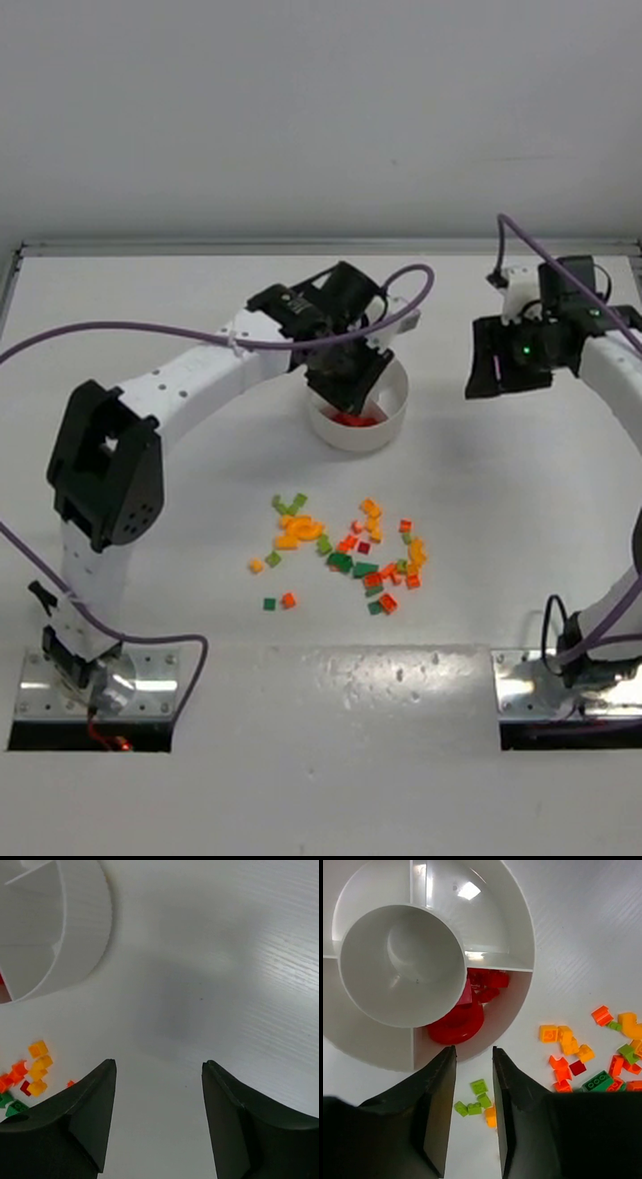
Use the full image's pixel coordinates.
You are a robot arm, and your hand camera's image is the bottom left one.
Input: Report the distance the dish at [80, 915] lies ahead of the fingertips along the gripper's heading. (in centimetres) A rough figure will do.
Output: 10 centimetres
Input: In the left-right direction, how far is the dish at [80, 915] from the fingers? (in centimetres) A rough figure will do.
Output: 5 centimetres left
